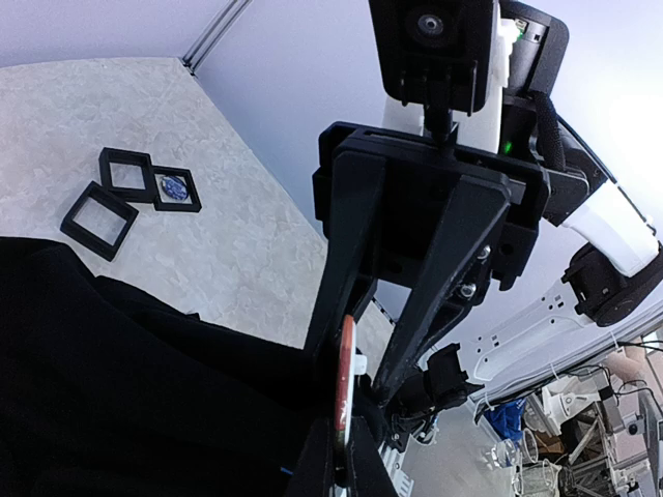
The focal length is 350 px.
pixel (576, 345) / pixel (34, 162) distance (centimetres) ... 96
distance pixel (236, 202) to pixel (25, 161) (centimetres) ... 32
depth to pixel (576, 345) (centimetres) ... 63
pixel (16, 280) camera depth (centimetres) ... 20
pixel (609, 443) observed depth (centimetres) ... 237
